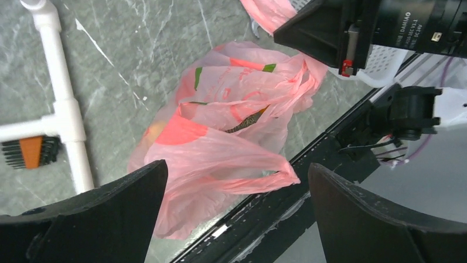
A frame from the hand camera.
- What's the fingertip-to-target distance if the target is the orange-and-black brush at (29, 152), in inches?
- Right now, the orange-and-black brush at (29, 152) is 16.3 inches from the gripper tips.
